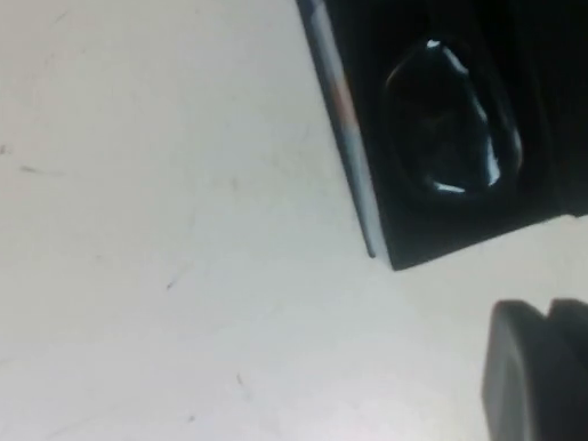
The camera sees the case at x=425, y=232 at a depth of 26.0 centimeters.
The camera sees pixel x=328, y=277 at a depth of 28.3 centimeters.
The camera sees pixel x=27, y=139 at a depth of 26.8 centimeters.
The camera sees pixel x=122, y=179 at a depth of 27.3 centimeters.
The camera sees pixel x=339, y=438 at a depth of 29.3 centimeters.
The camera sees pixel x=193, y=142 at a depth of 27.2 centimeters.
